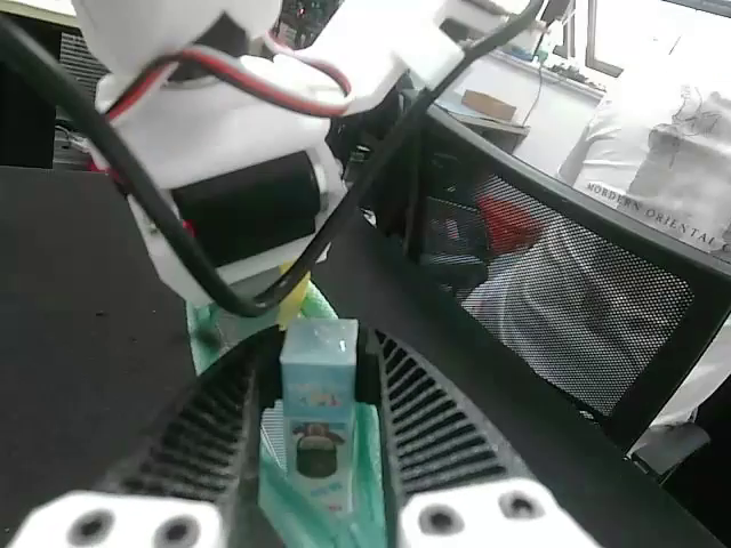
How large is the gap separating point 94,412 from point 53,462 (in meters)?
0.038

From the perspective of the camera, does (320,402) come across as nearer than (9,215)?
Yes

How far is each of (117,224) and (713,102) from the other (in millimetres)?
639

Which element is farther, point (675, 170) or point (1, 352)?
point (675, 170)

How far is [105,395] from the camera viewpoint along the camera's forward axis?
0.325 meters

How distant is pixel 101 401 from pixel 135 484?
27.8 centimetres

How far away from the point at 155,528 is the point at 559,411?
448 mm

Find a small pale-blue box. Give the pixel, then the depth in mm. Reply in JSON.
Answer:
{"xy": [319, 421], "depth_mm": 126}

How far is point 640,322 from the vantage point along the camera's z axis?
53.6 centimetres

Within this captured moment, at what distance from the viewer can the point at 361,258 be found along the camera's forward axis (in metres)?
0.578

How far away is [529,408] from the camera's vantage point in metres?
0.455

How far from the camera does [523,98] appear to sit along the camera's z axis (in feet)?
6.280

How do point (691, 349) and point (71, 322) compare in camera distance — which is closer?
point (71, 322)

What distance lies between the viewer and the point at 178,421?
93mm

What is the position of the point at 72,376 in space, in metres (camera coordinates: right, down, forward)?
(-0.194, 0.065, 0.328)

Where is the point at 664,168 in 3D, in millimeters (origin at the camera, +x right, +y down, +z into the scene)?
(344, -128, 622)

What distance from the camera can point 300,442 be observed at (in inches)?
5.08

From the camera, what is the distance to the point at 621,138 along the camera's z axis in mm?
659
